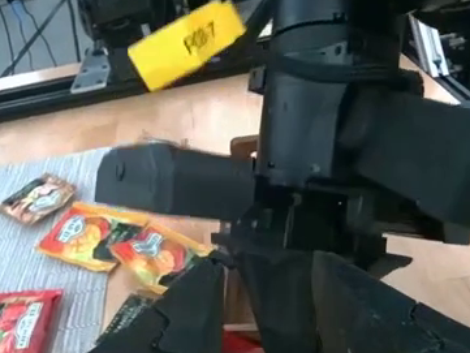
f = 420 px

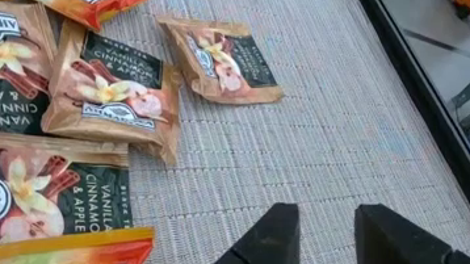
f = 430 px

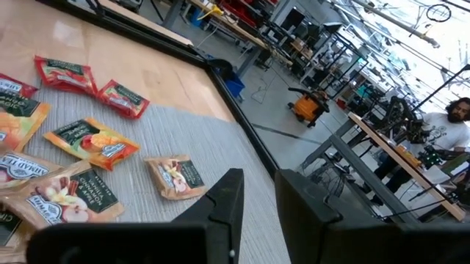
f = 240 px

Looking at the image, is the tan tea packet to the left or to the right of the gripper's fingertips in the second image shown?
left

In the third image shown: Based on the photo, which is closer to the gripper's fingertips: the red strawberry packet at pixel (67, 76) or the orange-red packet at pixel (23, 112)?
orange-red packet

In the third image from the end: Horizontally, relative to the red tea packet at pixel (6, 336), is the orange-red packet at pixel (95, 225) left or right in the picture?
right

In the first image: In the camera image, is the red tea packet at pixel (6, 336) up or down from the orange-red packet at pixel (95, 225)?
down

